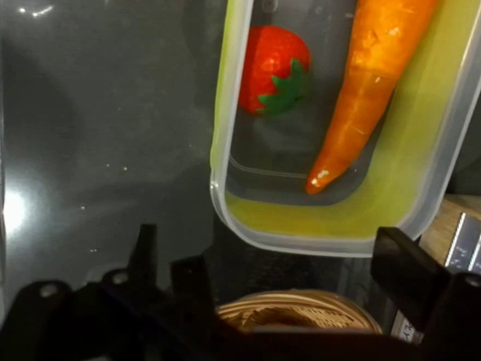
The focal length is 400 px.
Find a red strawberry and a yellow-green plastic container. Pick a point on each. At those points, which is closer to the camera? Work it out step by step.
Red strawberry: at (272, 66), depth ≈ 18.9 cm
Yellow-green plastic container: at (297, 223), depth ≈ 22.2 cm
Depths: 18.9 < 22.2
Answer: red strawberry
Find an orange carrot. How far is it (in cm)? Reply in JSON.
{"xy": [369, 93], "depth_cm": 21.3}
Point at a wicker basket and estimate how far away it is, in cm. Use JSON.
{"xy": [297, 303], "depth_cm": 21.0}
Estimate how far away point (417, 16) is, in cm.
19.4
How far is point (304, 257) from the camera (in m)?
0.28
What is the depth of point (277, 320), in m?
0.21
